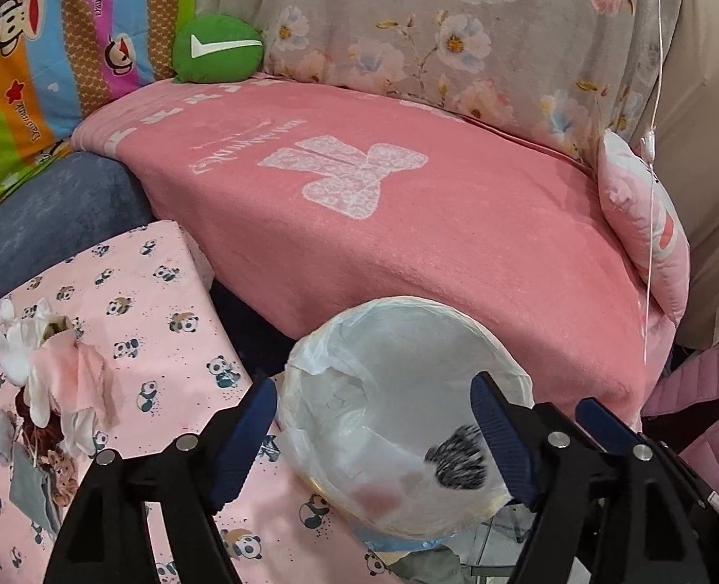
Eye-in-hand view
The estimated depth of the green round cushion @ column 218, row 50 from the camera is 785 millimeters.
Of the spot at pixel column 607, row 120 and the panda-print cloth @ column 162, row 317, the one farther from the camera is the spot at pixel column 607, row 120.
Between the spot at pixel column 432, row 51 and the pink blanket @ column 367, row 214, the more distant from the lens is the spot at pixel column 432, row 51.
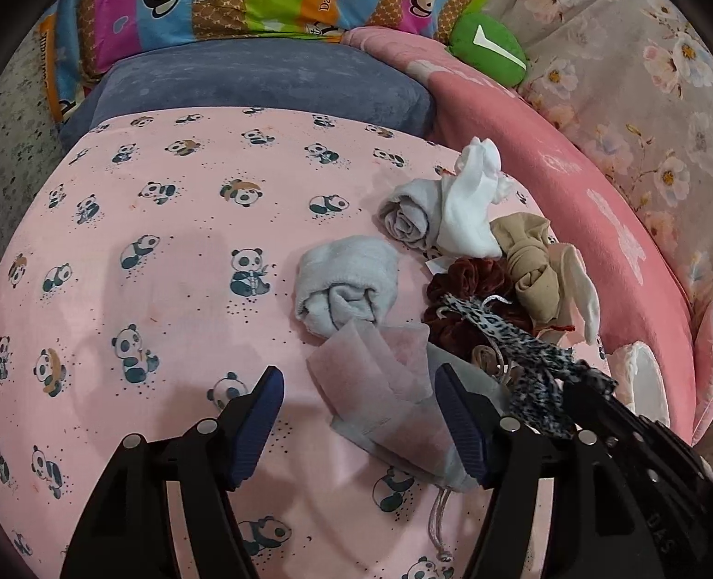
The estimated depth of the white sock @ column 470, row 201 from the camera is 176 millimeters.
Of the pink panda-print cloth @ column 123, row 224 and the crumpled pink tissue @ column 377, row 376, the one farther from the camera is the pink panda-print cloth.
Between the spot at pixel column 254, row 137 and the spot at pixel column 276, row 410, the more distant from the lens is the spot at pixel column 254, row 137.
